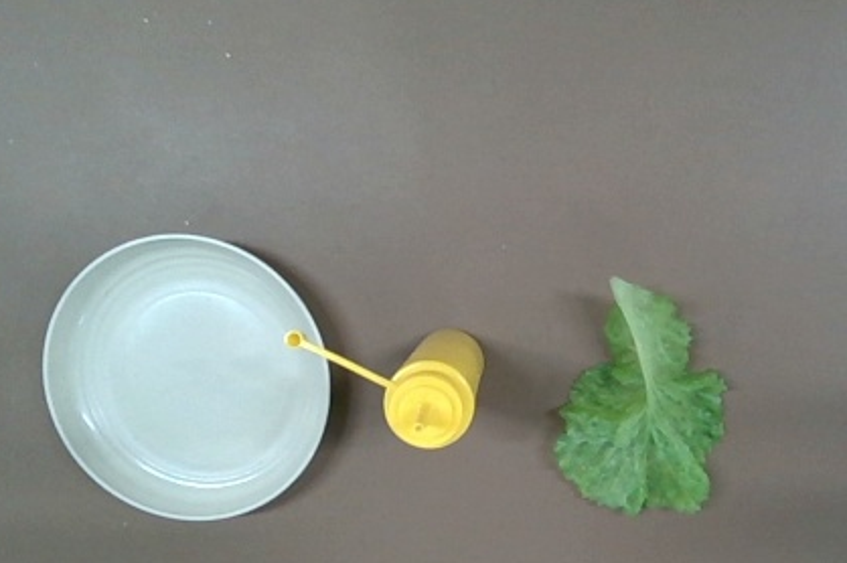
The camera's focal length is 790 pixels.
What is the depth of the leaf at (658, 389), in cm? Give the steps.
Physical span ≈ 13.8 cm
Edges: (613, 507), (684, 322)
Span in pixels = √((684 − 613)² + (507 − 322)²) = 198 px
Depth = focal length × physical span ÷ span in pixels = 790 × 13.8 ÷ 198 = 55.1 cm
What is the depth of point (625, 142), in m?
0.52
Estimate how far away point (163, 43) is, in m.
0.52
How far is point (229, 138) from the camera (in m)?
0.53
